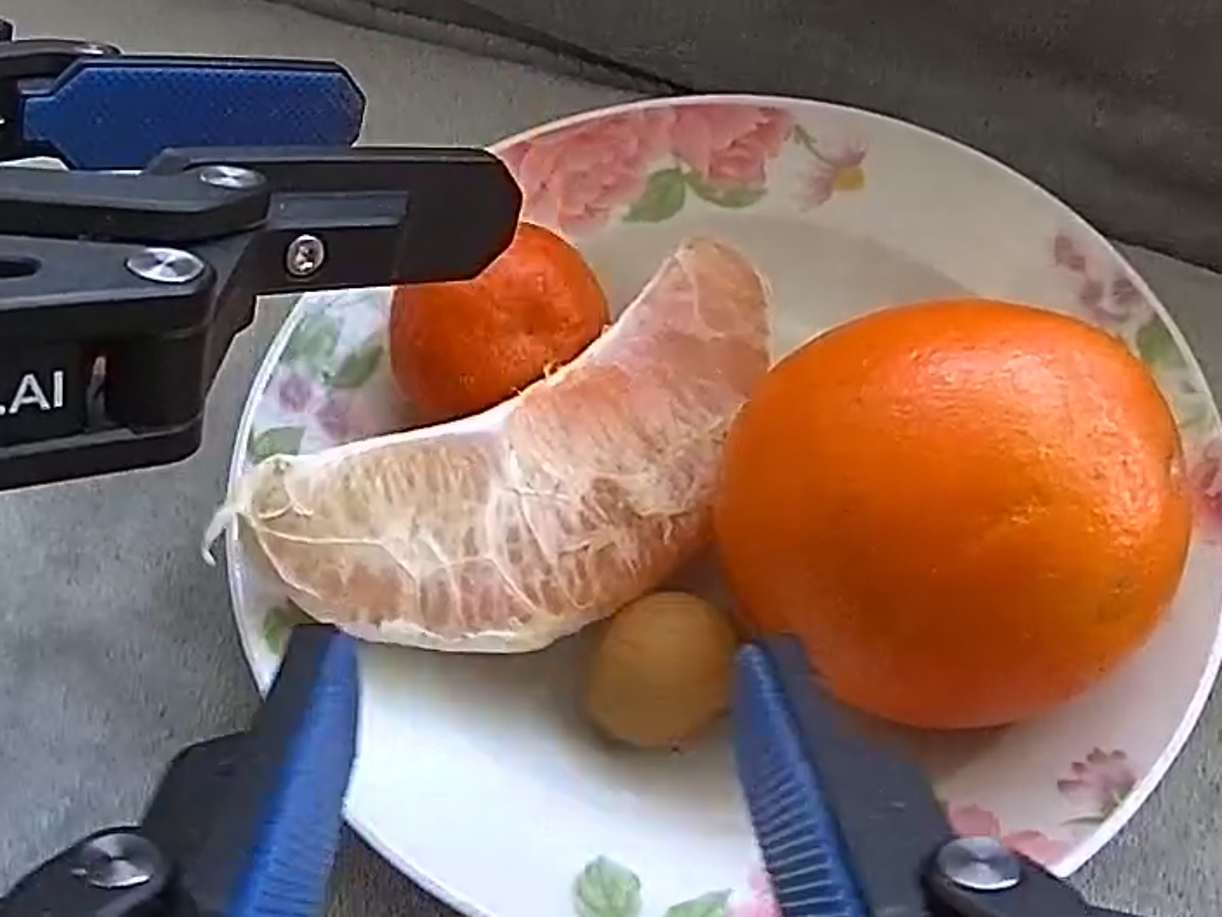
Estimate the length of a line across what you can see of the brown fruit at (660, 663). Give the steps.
Actual size ≈ 2.6 cm
Endpoints: (649, 750), (670, 590)
Size in the image = √((670 − 649)² + (750 − 590)²) = 161 px
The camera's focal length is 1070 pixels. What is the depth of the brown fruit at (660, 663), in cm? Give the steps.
Distance from the camera = focal length × actual size / size in the image = 1070 × 2.6 / 161 = 17.3 cm
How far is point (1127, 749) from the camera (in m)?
0.137
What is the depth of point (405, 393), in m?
0.206
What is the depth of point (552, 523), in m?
0.166
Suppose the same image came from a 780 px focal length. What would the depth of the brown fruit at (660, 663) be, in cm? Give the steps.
Distance from the camera = focal length × actual size / size in the image = 780 × 2.6 / 161 = 12.6 cm
